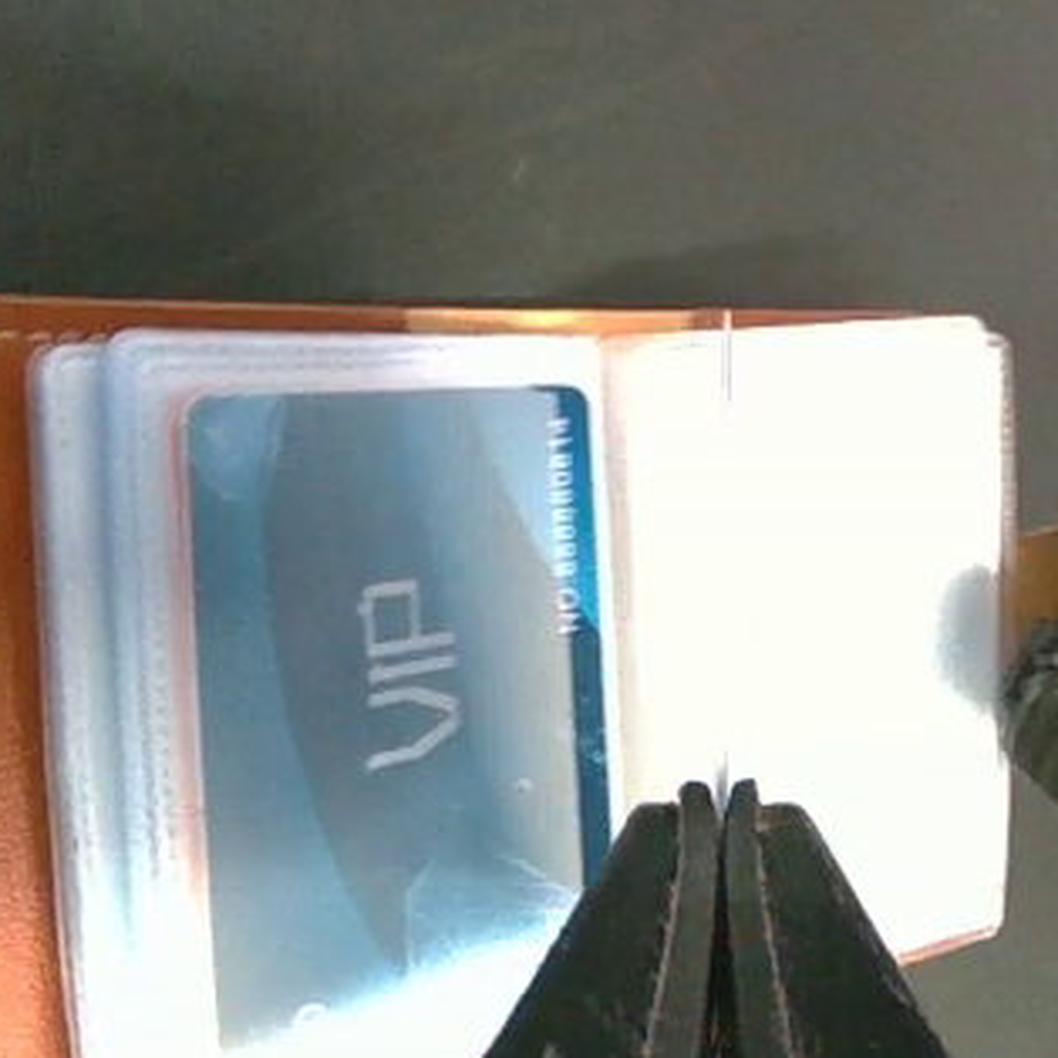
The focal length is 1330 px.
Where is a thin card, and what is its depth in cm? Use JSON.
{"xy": [406, 739], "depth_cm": 14.7}
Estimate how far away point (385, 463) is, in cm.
14.7
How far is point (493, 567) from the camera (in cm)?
15.7
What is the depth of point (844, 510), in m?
0.181
